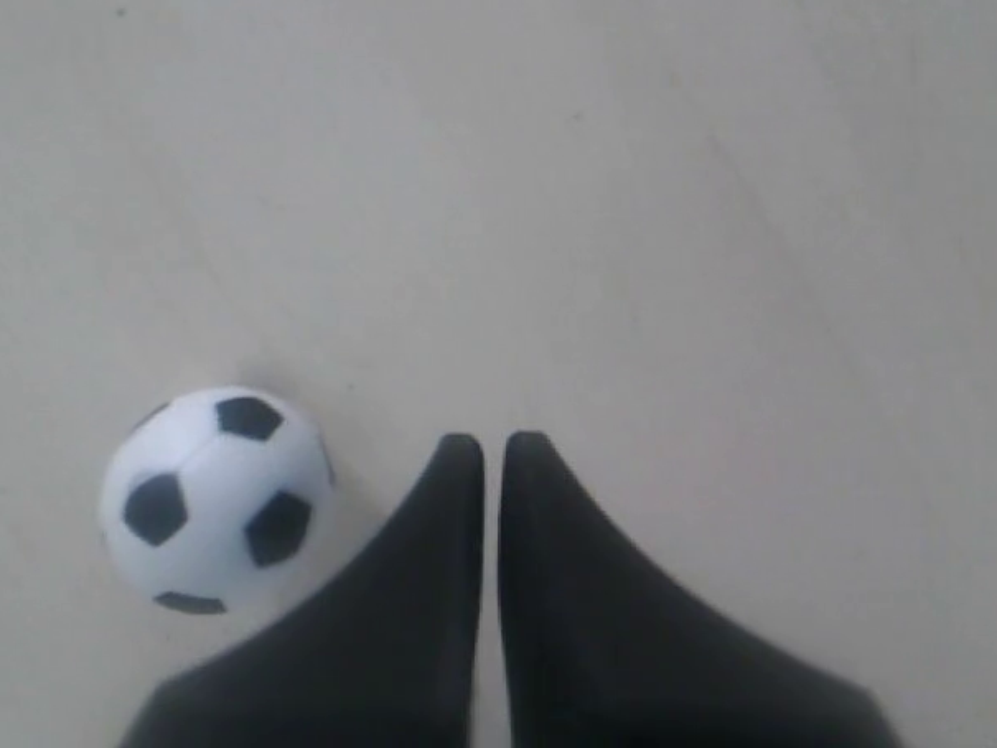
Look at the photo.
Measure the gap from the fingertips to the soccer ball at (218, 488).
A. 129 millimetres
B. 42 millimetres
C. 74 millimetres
B
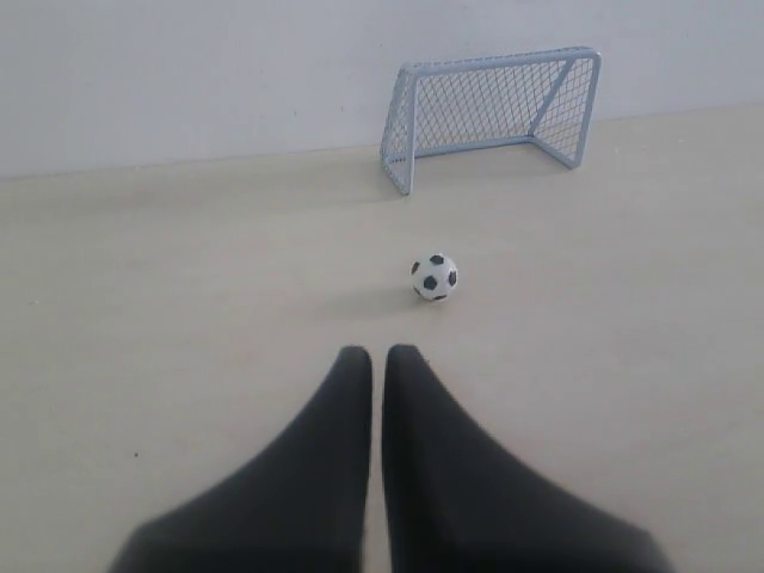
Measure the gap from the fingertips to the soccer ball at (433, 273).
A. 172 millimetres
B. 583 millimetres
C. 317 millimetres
C
